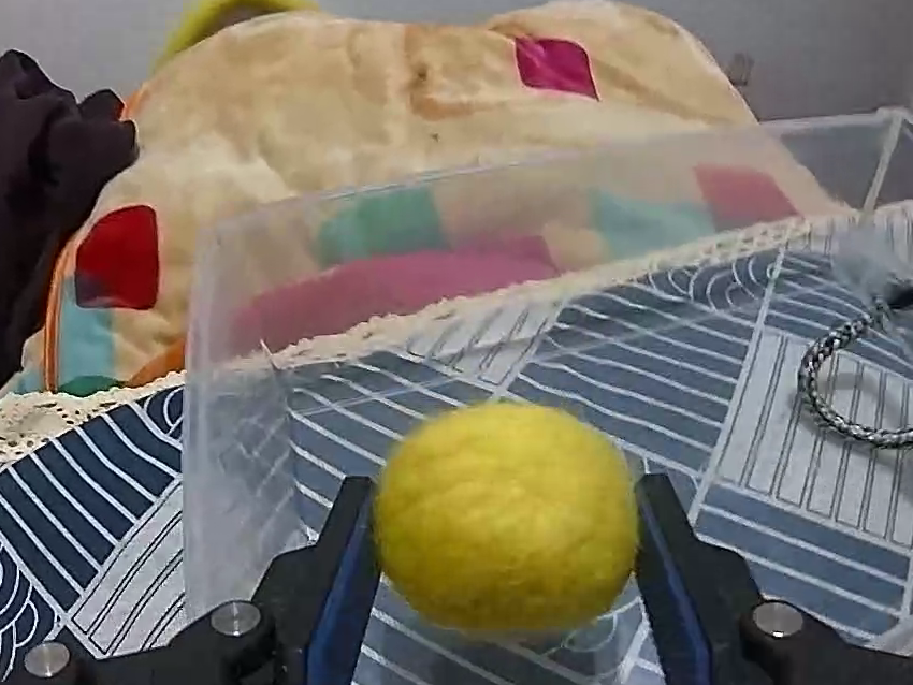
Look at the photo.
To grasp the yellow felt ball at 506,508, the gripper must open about 4.2 cm.
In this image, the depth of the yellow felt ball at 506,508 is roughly 9.2 cm.
